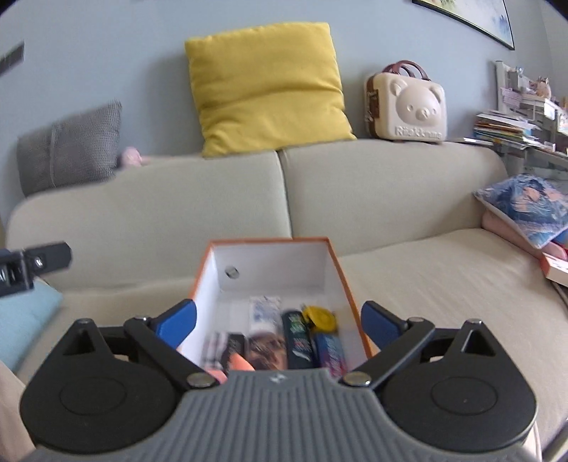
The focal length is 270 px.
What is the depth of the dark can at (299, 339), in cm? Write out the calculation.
Physical size ≈ 4.1 cm
Edge pixels: (284, 341), (311, 338)
Apparent size = sqrt((311 - 284)^2 + (341 - 338)^2) = 27 px
Depth = focal length * physical size / apparent size = 270 * 4.1 / 27 = 41.0 cm
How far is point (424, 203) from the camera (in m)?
0.744
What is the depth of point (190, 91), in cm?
70.3
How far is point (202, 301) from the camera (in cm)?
42.4
